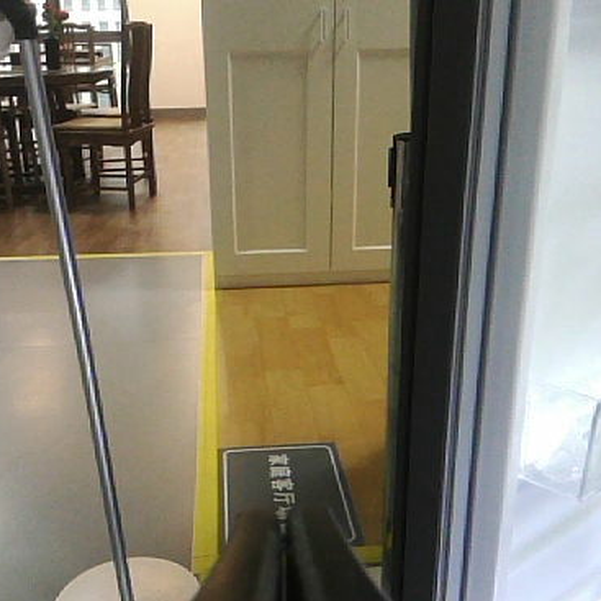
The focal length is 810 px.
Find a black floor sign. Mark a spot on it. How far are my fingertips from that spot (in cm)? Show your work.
Where the fingertips would meet: at (282, 561), depth ≈ 12.0 cm
Black floor sign: at (275, 478), depth ≈ 196.3 cm
Forward = object depth - fingertip depth = 196.3 - 12.0 = 184.3 cm
Right of the fingertips ≈ -1.1 cm
Down from the fingertips ≈ 26.1 cm
Straight-line distance = √(forward² + right² + down²) = √(184.3² + (-1.1)² + 26.1²) = 186.1 cm
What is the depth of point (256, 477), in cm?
197.4
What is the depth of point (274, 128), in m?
3.097
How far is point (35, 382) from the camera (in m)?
2.529
